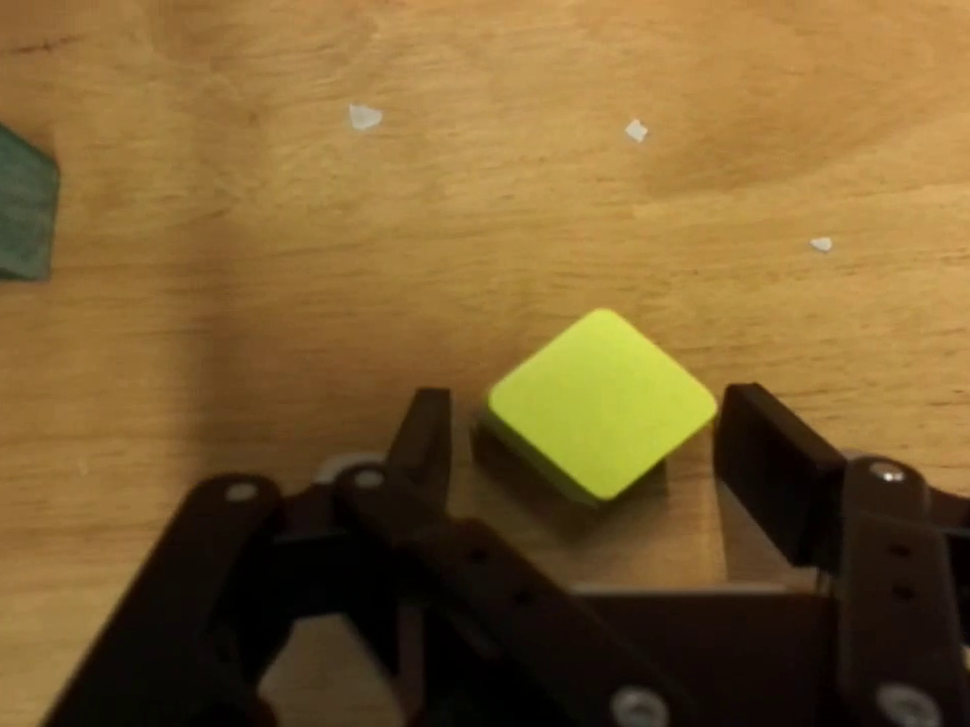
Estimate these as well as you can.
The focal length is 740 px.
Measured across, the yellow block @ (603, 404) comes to 0.040 m.
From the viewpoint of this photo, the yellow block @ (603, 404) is 0.164 m away.
